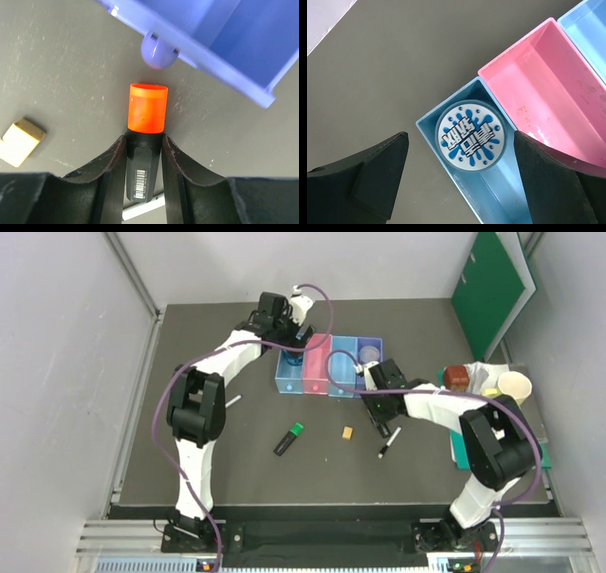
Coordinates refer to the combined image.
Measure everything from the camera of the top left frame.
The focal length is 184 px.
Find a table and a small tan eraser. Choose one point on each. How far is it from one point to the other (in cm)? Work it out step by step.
Table: pixel (56, 56), depth ≈ 12.5 cm
Small tan eraser: pixel (18, 142), depth ≈ 13.5 cm
Difference in the image plane ≈ 6.9 cm
Depth difference = 13.5 − 12.5 = 1.0 cm
Straight-line distance = √(difference in the image plane² + depth difference²) = √(6.9² + 1.0²) = 7.0 cm
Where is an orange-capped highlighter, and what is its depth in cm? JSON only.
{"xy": [147, 108], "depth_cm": 12.4}
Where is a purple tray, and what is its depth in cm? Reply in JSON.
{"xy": [224, 51], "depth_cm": 10.6}
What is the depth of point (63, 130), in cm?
14.7
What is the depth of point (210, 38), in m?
0.124
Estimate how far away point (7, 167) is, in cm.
15.8
